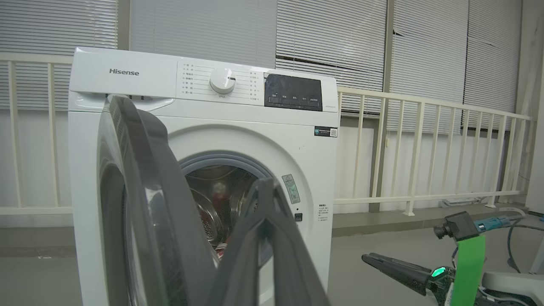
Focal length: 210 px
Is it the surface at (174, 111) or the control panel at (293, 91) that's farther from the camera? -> the control panel at (293, 91)
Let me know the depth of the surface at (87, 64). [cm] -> approximately 38.3 cm
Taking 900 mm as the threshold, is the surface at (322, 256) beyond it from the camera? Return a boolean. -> false
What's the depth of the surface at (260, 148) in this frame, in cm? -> approximately 48.1 cm
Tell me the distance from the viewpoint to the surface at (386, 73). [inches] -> approximately 56.0 in
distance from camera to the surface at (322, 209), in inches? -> approximately 20.4 in
